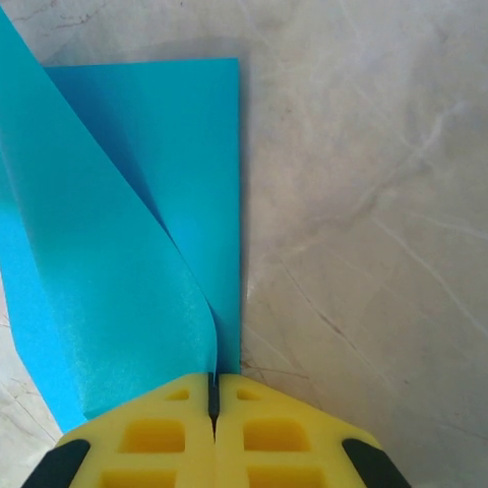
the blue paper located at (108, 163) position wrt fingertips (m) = 0.023 left, 0.051 up, 0.015 forward
